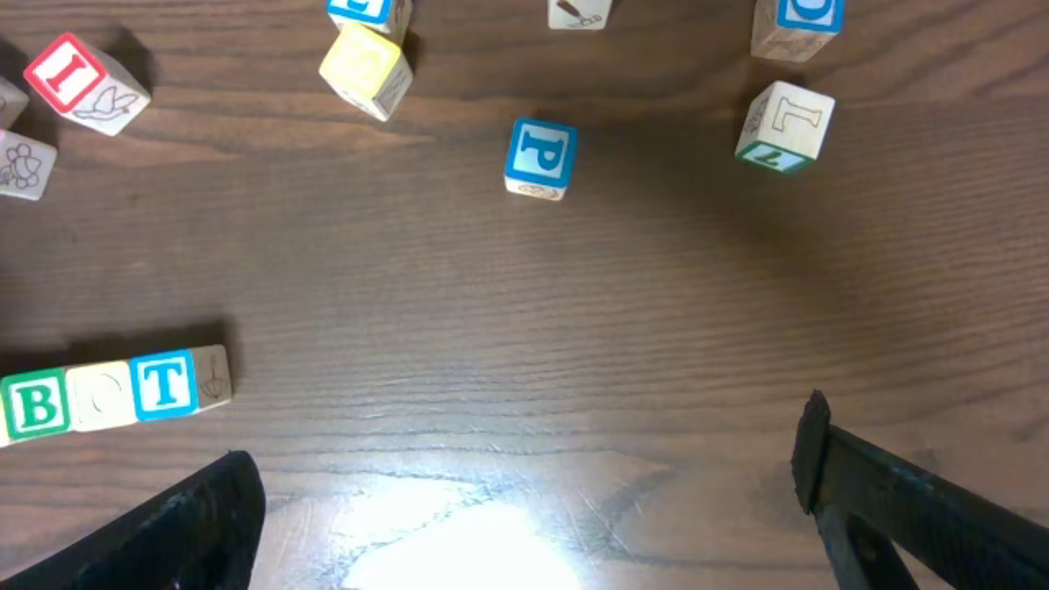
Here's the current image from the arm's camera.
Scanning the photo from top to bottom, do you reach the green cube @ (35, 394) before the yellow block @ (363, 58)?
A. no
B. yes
A. no
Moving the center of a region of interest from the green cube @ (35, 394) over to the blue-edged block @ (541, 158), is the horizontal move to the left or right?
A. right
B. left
A. right
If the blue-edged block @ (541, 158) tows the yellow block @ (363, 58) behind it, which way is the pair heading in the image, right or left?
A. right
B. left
A. right
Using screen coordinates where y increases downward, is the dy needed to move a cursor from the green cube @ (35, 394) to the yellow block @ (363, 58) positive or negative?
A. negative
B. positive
A. negative
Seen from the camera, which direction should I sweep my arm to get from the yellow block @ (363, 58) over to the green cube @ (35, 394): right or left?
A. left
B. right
A. left
